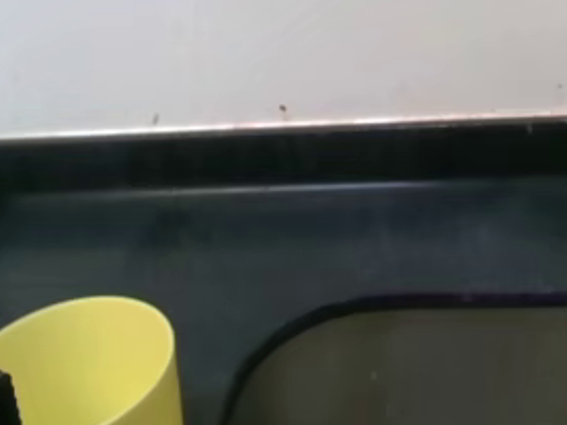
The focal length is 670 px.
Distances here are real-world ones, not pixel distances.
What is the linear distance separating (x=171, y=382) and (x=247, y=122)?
29.3cm

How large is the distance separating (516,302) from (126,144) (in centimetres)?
30.1

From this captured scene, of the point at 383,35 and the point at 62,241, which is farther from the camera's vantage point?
the point at 62,241

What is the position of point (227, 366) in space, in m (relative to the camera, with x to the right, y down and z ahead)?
(-0.027, 0.076, 0.343)

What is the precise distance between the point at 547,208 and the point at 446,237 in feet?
0.24

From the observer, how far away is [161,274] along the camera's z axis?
0.42 meters

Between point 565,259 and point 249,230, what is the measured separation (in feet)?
0.66

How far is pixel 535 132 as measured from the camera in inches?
17.58

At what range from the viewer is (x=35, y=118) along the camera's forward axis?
52.4 centimetres

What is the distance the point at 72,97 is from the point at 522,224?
33.4cm

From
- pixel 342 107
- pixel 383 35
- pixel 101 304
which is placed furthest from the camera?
pixel 342 107

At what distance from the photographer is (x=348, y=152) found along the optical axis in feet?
1.57

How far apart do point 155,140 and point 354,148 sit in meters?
0.15

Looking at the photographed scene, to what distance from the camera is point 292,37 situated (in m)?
0.46

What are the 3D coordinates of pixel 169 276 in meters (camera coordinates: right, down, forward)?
(-0.068, 0.038, 0.421)

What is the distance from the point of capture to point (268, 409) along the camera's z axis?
1.085 ft

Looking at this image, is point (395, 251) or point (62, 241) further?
point (62, 241)

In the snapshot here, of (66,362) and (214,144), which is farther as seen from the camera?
(214,144)

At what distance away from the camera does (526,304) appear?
34.9cm

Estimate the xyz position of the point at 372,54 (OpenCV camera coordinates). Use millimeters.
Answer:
(62, -109, 455)

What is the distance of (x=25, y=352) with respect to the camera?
0.844ft

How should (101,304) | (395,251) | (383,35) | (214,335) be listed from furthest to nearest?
1. (383,35)
2. (395,251)
3. (214,335)
4. (101,304)

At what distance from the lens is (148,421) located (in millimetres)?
221
